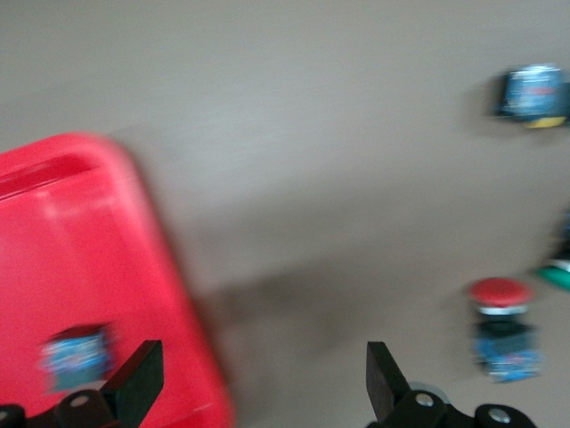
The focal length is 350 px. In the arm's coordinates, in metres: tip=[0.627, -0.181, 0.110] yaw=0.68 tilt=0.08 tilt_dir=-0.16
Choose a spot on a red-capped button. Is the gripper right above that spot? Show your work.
Red-capped button: at (500, 312)
Where the gripper would land: (267, 273)
Offset right in the image ≈ 0.187 m
Offset up in the image ≈ -0.034 m
Image right, in the arm's axes = (cos(yaw), sin(yaw)) = (cos(0.68), sin(0.68)) = (0.778, 0.629)
Image up, in the arm's axes = (-sin(yaw), cos(yaw)) = (-0.629, 0.778)
Move = offset right × image right + offset up × image up = 0.187 × (0.778, 0.629) + (-0.034) × (-0.629, 0.778) = (0.167, 0.091) m
New position = tip + move = (0.627, -0.181) + (0.167, 0.091) = (0.794, -0.090) m
Distance to move = √(0.167² + 0.091²) = 0.190 m
Lined up (within 0.02 m)? 0.190 ≥ 0.02, so no
